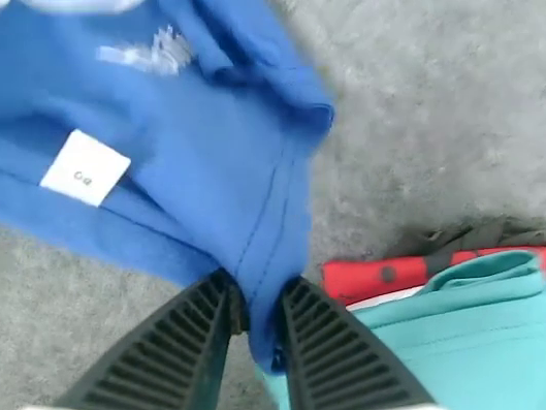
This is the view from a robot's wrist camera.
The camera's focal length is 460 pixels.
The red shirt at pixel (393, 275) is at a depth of 25cm.
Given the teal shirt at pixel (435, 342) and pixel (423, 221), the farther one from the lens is pixel (423, 221).
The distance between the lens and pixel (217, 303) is 12cm.
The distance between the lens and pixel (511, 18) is 27cm.
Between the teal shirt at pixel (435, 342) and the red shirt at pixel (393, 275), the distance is 5cm.
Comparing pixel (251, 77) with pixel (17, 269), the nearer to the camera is pixel (251, 77).
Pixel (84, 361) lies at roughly 25cm from the camera.
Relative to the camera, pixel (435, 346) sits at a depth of 21cm.
